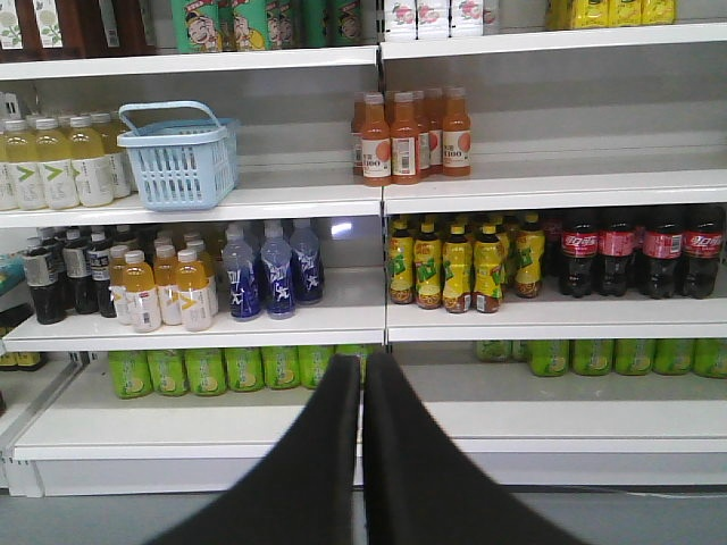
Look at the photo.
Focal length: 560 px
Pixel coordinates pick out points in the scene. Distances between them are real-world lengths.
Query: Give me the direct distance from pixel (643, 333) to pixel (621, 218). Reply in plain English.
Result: Straight line: 0.26 meters.
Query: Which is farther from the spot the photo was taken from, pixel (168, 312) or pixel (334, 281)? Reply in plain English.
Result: Pixel (334, 281), I'd say.
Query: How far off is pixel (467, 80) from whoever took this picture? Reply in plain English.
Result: Approximately 1.40 meters.
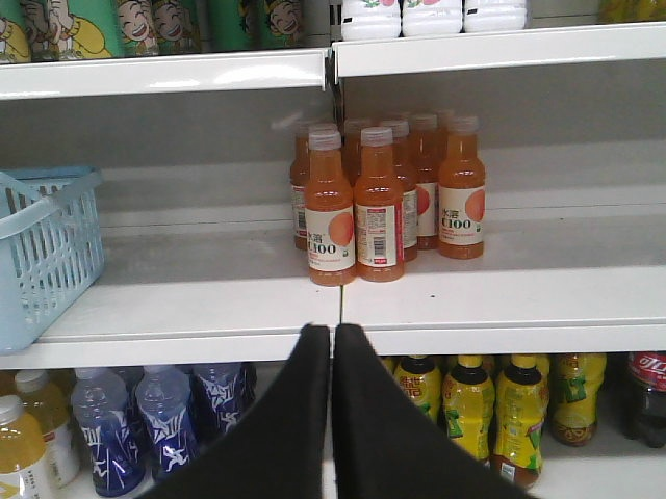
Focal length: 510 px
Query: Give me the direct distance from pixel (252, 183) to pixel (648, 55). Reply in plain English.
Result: Straight line: 0.59 meters.
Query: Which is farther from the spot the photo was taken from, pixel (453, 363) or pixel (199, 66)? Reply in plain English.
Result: Pixel (453, 363), I'd say.
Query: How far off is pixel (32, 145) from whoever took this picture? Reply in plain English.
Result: Approximately 0.86 meters.
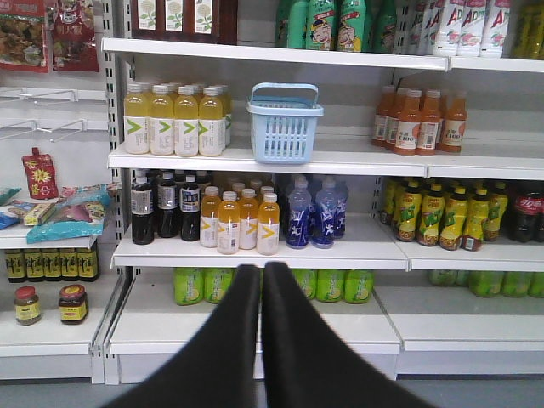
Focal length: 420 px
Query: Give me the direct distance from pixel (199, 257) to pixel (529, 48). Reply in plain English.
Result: Straight line: 1.22 meters.
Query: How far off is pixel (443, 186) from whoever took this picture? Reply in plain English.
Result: Approximately 1.34 meters.
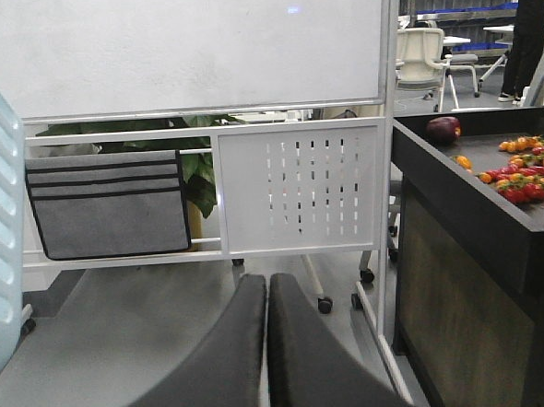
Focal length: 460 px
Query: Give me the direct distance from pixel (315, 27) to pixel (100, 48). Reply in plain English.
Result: Straight line: 0.52 meters.
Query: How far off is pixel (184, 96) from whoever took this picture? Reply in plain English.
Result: Approximately 1.14 meters.
